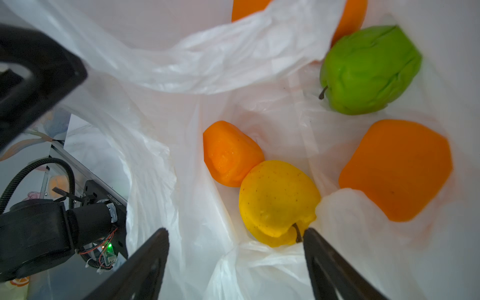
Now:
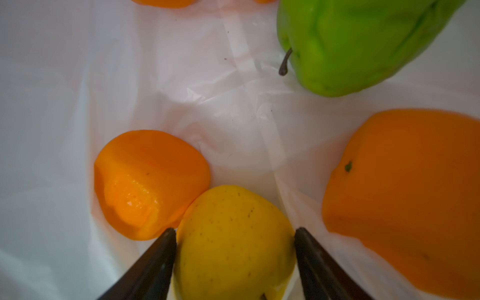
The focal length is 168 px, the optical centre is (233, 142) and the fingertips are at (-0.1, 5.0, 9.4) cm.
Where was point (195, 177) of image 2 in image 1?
[257, 152]
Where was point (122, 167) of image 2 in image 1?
[224, 134]
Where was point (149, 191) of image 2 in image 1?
[237, 149]
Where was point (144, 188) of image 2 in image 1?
[235, 147]
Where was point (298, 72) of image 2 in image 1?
[329, 99]
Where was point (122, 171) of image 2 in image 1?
[224, 135]
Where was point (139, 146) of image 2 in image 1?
[229, 127]
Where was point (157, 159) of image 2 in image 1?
[239, 137]
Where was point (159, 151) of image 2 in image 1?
[239, 134]
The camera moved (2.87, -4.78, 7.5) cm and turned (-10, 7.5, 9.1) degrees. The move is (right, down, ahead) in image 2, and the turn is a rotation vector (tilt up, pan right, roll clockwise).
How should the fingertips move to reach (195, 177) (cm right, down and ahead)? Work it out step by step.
Match in image 1: (257, 152)
Lens distortion: small
Without the rotation = (257, 152) rotated by (10, -7.5, -9.1) degrees = (234, 121)
Shift in y = 121 - 177 = -56 px
Pixels from centre = 121 - 142 = -21 px
Depth = (focal length · move down - pixels from centre · move ahead) / shift = (168 · (-4.78) - (-21) · 7.5) / (-56) = (-803.04 - (-157.5)) / (-56) = -645.54 / (-56) = 11.5 cm
Right of the camera ≈ -2.6 cm
Down from the camera ≈ 2.2 cm
From the fingertips = (right, down, depth) - fingertips = (-2.6, 2.2, 11.5) - (-0.1, 5.0, 9.4) = (-2.5, -2.8, 2.1) cm
Would the fingertips close on that exact spot? no
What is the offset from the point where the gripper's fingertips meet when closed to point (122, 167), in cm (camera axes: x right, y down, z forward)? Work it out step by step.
Match in image 1: (224, 134)
Lens distortion: small
Without the rotation = (224, 134) rotated by (10, -7.5, -9.1) degrees = (198, 107)
Shift in x = 198 - 122 = 76 px
Pixels from centre = 198 - 233 = -35 px
Depth = (focal length · move right - pixels from centre · move ahead) / shift = (168 · 2.87 - (-35) · 7.5) / 76 = (482.16 - (-262.5)) / 76 = 744.66 / 76 = 9.8 cm
Right of the camera = (x - centre x) · depth / focal length = (122 - 233) · 9.8 / 168 = -6.5 cm
Down from the camera = (y - centre y) · depth / focal length = (167 - 142) · 9.8 / 168 = 1.5 cm
From the fingertips = (right, down, depth) - fingertips = (-6.5, 1.5, 9.8) - (-0.1, 5.0, 9.4) = (-6.4, -3.5, 0.4) cm
Would the fingertips close on that exact spot? no
